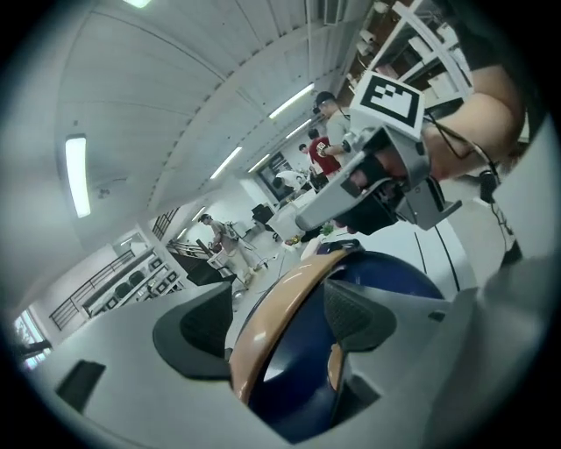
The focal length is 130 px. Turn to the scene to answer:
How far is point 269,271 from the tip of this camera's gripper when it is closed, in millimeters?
2536

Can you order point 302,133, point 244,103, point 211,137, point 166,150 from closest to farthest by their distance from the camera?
1. point 166,150
2. point 244,103
3. point 211,137
4. point 302,133

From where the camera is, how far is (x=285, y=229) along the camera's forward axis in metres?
1.659

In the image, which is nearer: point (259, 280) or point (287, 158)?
point (259, 280)

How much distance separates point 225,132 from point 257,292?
11.069 feet

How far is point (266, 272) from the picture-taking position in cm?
248.4

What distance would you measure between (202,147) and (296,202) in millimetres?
2434

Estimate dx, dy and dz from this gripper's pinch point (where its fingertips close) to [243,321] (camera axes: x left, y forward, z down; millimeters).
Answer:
(536, 1521, 1441)

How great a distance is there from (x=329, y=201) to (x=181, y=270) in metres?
3.632

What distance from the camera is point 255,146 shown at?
14.691 ft

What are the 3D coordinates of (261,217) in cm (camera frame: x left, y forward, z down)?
(42.7, 319.5, -5.3)

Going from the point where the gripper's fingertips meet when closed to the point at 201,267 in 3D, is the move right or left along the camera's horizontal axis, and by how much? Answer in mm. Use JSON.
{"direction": "left", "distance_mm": 1480}

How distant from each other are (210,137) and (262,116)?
149.0cm

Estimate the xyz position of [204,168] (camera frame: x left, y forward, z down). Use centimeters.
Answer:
(212.5, 334.9, -146.5)

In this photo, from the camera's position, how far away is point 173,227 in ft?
15.436

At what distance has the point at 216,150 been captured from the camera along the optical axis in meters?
2.956

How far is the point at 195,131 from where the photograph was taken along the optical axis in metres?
1.718

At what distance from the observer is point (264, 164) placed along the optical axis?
18.185 feet

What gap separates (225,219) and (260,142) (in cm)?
337.9

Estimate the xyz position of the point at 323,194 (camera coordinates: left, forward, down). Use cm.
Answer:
(-4.2, 12.1, -2.5)

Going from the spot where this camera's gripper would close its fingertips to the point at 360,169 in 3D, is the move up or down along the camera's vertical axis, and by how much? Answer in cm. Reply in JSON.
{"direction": "up", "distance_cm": 10.0}

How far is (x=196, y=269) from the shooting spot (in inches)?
84.09

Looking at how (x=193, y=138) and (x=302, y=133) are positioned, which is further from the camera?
(x=302, y=133)

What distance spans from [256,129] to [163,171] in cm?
269.0

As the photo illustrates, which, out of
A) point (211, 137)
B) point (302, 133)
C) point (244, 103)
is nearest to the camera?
point (244, 103)

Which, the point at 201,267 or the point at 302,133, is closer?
the point at 201,267

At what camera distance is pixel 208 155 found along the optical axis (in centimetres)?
290.1
